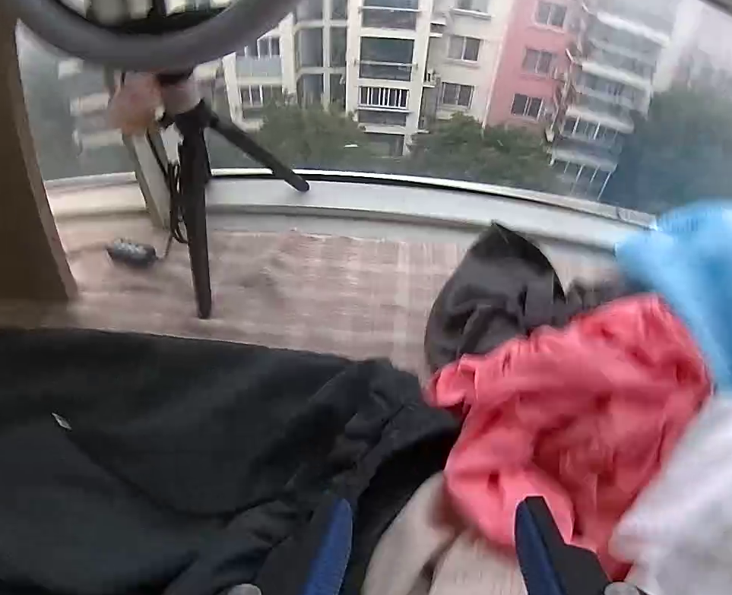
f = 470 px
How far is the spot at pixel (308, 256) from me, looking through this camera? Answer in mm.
457 mm
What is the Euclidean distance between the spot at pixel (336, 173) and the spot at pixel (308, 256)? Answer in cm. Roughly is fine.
11 cm
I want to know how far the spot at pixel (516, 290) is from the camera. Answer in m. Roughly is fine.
0.38 m
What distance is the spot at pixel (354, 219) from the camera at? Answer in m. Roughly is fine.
0.48 m
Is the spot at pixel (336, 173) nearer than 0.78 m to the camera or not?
yes
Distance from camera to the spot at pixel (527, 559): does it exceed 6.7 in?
no
